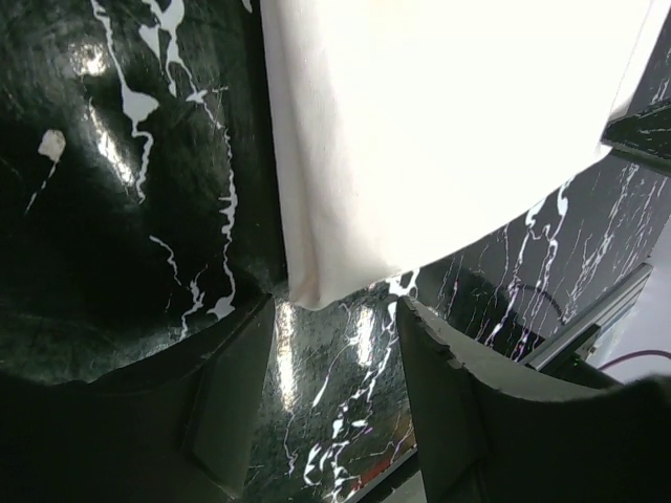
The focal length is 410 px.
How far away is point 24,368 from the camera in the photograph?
0.352ft

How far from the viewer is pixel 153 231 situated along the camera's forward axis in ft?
0.373

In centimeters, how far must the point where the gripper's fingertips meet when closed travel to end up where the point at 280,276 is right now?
2.2

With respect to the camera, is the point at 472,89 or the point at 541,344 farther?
the point at 541,344

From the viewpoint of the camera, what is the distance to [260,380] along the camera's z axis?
0.454 ft

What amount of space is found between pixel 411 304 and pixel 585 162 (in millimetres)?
191

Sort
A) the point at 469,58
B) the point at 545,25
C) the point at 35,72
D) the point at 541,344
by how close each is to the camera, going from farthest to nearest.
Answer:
the point at 541,344
the point at 545,25
the point at 469,58
the point at 35,72

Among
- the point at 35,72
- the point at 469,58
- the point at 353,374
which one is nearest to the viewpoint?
the point at 35,72

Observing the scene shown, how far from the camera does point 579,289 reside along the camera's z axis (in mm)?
430

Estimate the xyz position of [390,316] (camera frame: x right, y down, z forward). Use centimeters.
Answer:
(2.8, 3.2, 21.2)

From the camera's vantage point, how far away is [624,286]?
23.04 inches

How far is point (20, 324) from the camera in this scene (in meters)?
0.102

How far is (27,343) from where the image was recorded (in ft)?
0.345

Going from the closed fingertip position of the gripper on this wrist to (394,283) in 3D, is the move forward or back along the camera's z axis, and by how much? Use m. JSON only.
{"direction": "forward", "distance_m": 0.053}

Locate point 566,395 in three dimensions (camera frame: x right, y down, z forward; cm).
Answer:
(3.6, 2.2, 6.3)

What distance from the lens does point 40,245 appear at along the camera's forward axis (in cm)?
9.8

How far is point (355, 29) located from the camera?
105 mm

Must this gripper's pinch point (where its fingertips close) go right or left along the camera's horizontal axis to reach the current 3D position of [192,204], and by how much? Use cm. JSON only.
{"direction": "left", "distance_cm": 4.0}

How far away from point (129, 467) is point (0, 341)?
70 mm

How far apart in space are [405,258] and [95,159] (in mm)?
103

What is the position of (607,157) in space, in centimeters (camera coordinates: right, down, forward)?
(21.2, -7.7, 31.7)

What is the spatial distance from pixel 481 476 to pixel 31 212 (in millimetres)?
110

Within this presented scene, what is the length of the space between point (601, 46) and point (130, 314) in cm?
23.9

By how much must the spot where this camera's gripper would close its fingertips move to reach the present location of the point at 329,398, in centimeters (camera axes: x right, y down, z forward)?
(-0.2, 5.4, 5.9)

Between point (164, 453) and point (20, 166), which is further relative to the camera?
point (20, 166)

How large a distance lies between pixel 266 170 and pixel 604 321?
2.040 feet
